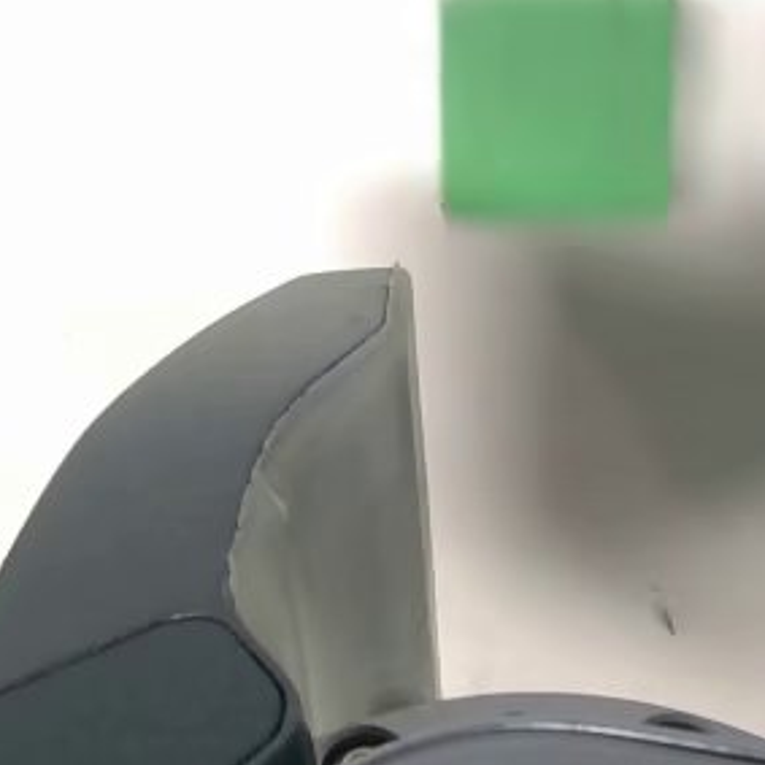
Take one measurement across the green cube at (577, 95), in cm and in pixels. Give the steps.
True size ≈ 3.9 cm
Opposite edges: (441, 95), (671, 95)
Size in the image = 671 − 441 = 230 px
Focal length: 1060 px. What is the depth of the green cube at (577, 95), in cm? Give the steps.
Depth = focal length × true size / size in the image = 1060 × 3.9 / 230 = 18.0 cm
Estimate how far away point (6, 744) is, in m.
0.068
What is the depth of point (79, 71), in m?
0.233
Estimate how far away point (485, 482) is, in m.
0.265
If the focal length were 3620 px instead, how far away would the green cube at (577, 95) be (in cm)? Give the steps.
Depth = focal length × true size / size in the image = 3620 × 3.9 / 230 = 61.4 cm
